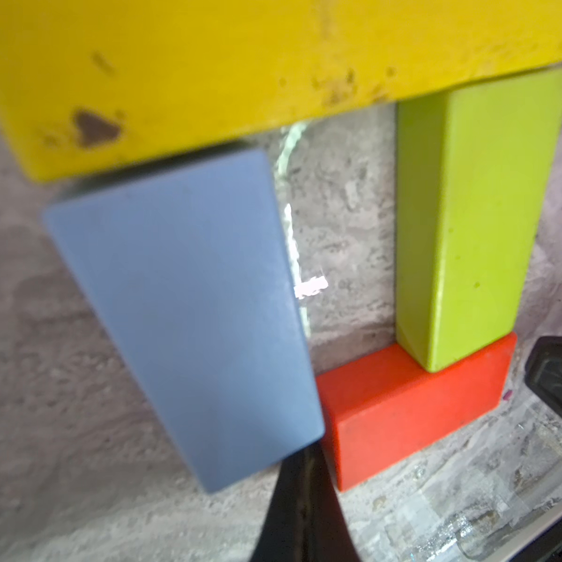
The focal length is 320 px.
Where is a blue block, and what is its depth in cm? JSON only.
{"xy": [178, 311], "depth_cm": 4.7}
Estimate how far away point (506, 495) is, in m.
0.194
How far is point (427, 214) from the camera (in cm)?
6.4
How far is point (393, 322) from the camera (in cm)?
9.0
